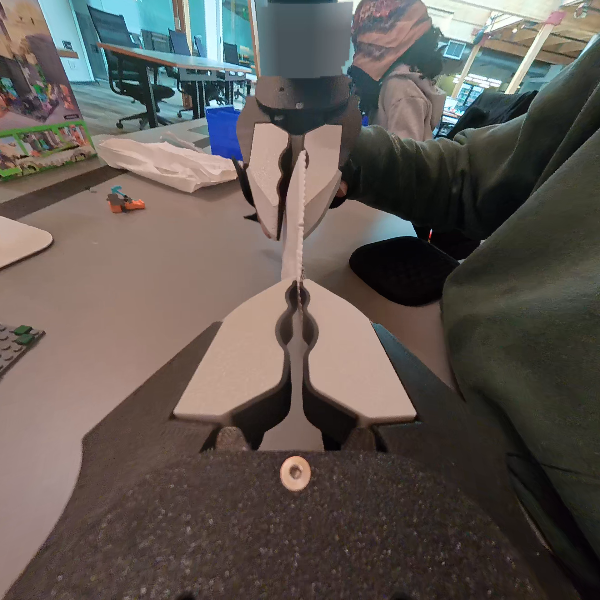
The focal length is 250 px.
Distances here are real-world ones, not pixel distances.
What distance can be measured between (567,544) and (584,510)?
4.0 centimetres

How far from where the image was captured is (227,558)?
39 mm

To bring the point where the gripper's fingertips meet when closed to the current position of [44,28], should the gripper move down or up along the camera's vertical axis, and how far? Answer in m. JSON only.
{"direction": "up", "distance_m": 0.406}

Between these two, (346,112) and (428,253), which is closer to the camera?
(346,112)

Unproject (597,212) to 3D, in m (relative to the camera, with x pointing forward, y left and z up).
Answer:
(0.177, -0.209, 0.062)

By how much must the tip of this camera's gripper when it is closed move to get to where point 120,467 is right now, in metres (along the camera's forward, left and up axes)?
(-0.091, 0.036, -0.044)

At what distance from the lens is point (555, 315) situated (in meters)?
0.173

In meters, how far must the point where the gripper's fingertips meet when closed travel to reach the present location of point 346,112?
0.142

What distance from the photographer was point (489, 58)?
4.991 m

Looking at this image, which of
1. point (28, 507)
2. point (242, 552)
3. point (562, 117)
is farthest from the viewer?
point (562, 117)

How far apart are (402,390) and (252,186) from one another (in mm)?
156

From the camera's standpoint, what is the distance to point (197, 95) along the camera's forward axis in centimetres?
327.9

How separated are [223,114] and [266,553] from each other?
0.725m

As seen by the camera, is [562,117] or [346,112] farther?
[562,117]

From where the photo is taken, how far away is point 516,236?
8.94 inches

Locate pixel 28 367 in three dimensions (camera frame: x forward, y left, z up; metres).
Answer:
(0.188, 0.202, -0.050)

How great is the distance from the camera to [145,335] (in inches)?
8.87

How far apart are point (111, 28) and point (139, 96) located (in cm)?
64.2

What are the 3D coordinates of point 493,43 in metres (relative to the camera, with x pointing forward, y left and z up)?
(4.949, -3.806, 5.034)

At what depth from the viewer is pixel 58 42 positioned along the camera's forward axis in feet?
12.686

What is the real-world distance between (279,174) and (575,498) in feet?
0.845

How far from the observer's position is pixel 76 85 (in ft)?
14.166

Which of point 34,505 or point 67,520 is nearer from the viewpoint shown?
point 67,520

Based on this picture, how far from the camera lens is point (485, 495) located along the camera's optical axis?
5.0 centimetres

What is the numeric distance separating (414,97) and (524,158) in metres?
0.869

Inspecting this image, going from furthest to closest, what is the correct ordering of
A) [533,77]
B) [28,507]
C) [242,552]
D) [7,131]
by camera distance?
[533,77] > [7,131] > [28,507] > [242,552]

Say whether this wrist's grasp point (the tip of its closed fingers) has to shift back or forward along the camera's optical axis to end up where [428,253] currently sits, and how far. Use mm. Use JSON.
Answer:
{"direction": "forward", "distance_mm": 254}
